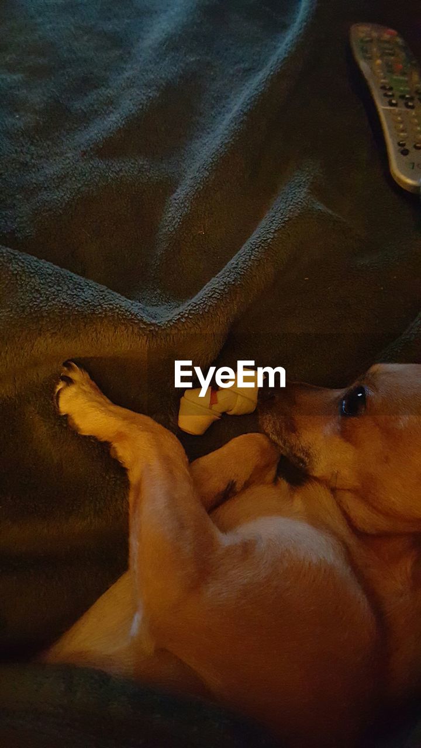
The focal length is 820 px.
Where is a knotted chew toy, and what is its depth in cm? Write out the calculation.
Pixel: (216, 404)
Endpoints: (178, 421), (258, 387)
Size in pixels = sqrt((258 - 178)**2 + (421 - 387)**2) = 87 px
Actual size ~ 8.5 cm
Distance from the camera = focal length * actual size / size in pixels = 820 * 8.5 / 87 = 80.1 cm
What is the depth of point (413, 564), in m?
0.796
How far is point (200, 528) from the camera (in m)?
0.744
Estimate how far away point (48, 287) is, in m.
0.738
